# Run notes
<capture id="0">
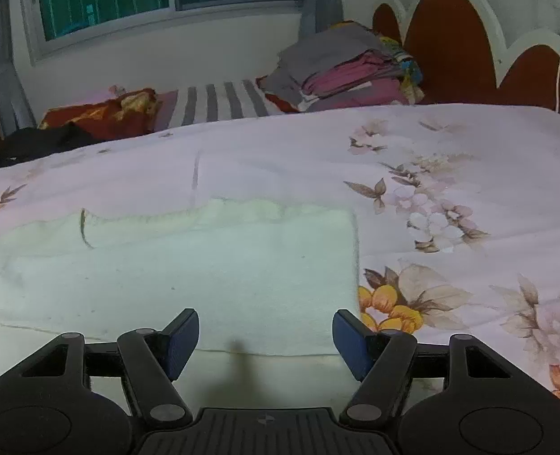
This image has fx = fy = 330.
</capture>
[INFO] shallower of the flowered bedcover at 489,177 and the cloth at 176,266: the cloth
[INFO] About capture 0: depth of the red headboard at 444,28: 109.1 centimeters
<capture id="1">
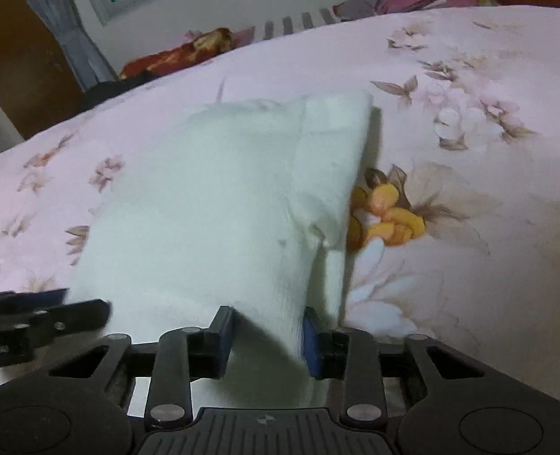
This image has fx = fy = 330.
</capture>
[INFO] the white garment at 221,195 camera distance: 18.4 centimeters
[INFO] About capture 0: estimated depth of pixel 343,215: 31.8 centimeters
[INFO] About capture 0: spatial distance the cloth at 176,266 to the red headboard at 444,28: 142.4 centimeters
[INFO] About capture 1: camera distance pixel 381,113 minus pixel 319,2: -125.8 centimeters
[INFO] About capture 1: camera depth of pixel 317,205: 16.9 centimeters
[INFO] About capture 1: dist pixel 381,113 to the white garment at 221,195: 16.8 centimeters
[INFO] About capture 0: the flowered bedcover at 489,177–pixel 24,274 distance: 56.2 centimeters
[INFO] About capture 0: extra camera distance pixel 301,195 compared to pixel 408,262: 7.8 centimeters
